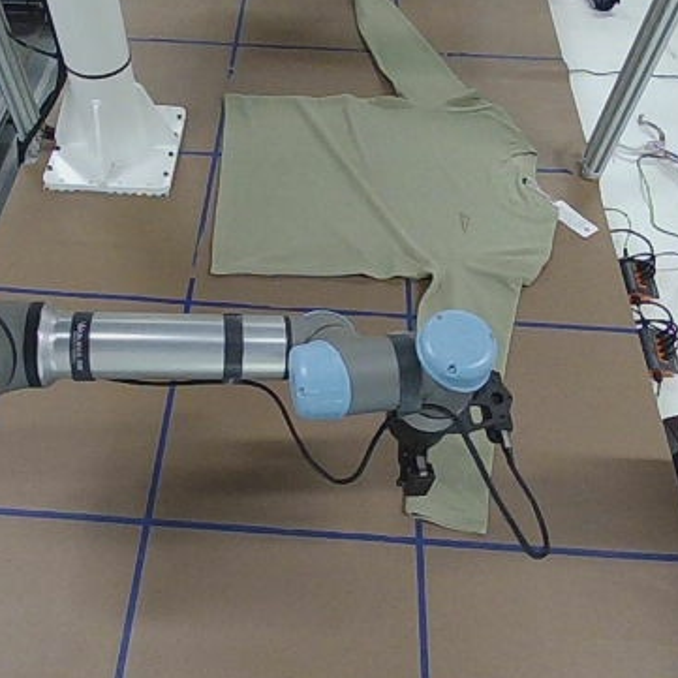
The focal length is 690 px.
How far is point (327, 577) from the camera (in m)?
0.978
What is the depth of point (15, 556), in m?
0.992
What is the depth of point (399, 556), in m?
0.992
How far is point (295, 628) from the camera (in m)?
0.937
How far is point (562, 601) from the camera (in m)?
0.957
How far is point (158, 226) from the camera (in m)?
1.355
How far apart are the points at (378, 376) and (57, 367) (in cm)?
34.3
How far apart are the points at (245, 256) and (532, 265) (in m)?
0.537
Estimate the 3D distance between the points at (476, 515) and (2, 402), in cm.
76.6
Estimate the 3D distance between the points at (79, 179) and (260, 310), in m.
0.492
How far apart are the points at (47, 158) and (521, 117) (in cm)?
103.9
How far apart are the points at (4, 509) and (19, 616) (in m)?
0.160
